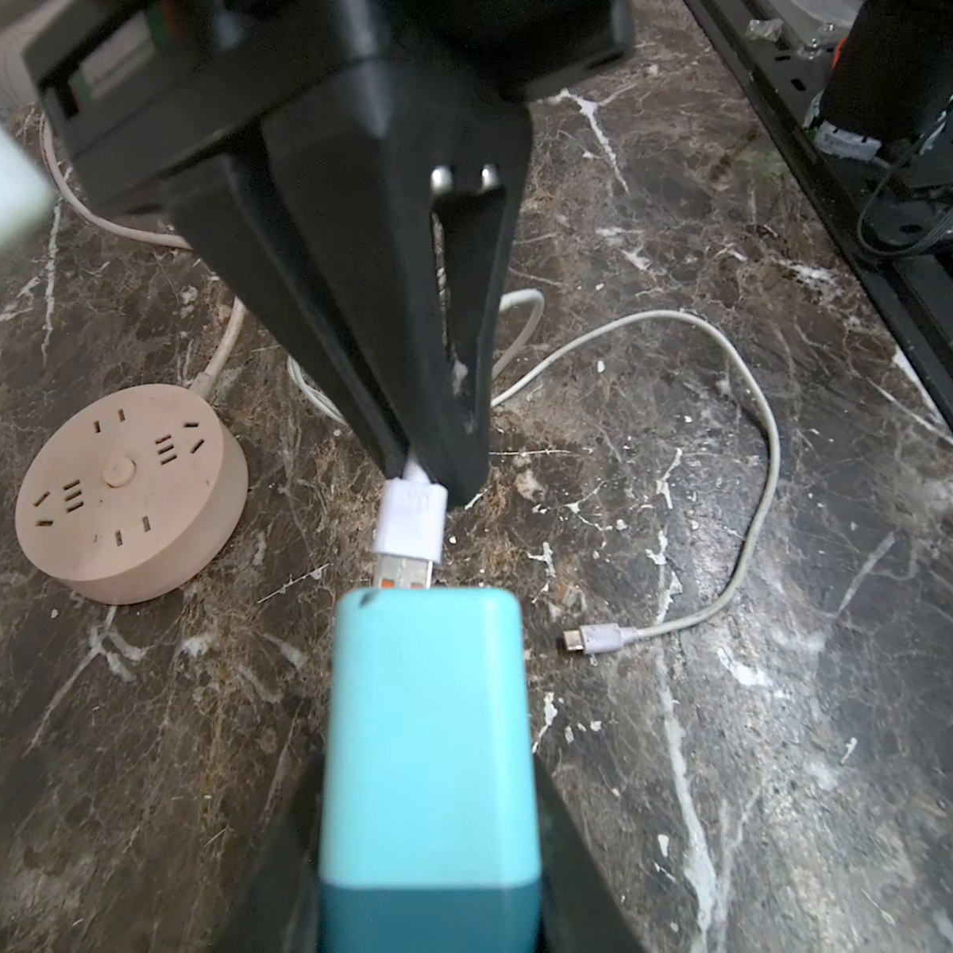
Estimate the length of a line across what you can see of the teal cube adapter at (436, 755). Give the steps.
Actual span: about 2.6 cm
Edge pixels: (326, 755), (532, 755)
Apparent span = 532 - 326 = 206 px
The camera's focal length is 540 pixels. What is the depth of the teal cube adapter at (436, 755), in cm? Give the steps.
Depth = focal length * actual span / apparent span = 540 * 2.6 / 206 = 6.8 cm
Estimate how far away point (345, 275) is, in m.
0.091
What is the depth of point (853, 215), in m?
0.301
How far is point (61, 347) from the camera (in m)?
0.347
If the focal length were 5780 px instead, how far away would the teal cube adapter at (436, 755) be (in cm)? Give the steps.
Depth = focal length * actual span / apparent span = 5780 * 2.6 / 206 = 73.0 cm
